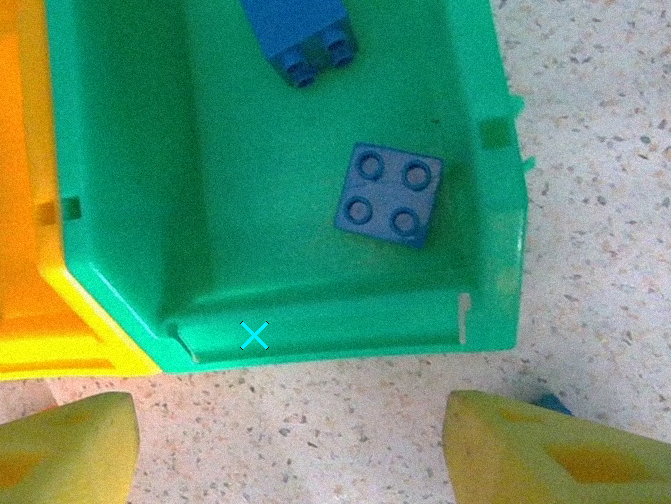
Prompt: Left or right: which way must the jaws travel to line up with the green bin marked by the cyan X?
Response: Left.

